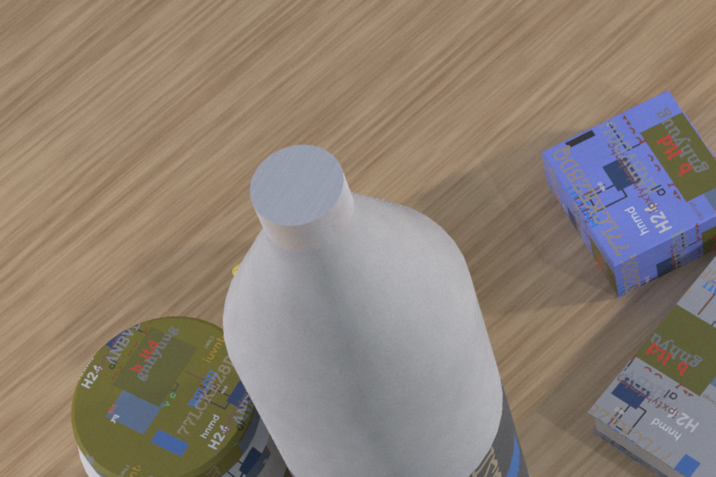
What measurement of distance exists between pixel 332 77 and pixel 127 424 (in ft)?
0.957

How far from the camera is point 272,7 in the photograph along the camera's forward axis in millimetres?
1057

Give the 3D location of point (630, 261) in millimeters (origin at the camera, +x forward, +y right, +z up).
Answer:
(903, 125, -10)

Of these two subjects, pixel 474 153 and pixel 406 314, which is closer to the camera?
pixel 406 314

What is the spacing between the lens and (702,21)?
0.998 metres

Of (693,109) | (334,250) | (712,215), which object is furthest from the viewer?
(693,109)

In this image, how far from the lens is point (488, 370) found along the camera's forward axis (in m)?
0.704

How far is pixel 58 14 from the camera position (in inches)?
42.69

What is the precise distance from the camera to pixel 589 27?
1.009 meters

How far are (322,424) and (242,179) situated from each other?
0.358 m

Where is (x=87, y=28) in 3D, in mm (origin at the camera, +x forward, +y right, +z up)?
(1075, -148, 115)

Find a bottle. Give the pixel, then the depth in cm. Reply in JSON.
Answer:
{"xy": [363, 334], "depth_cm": 64.0}

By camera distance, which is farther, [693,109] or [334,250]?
[693,109]

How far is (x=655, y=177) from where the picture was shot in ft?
3.018

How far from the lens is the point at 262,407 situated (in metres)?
0.678

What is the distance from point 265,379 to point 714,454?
0.271 meters

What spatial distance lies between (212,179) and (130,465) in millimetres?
254

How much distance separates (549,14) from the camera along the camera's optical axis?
3.343ft
